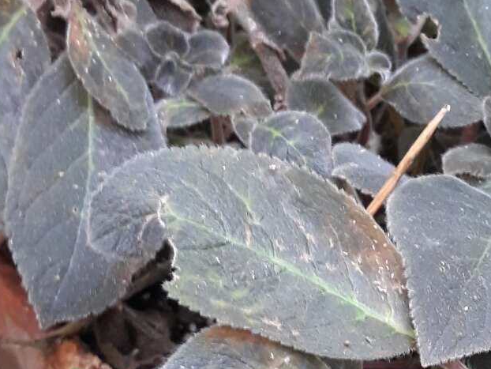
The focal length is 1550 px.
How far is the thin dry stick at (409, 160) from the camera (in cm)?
47.5
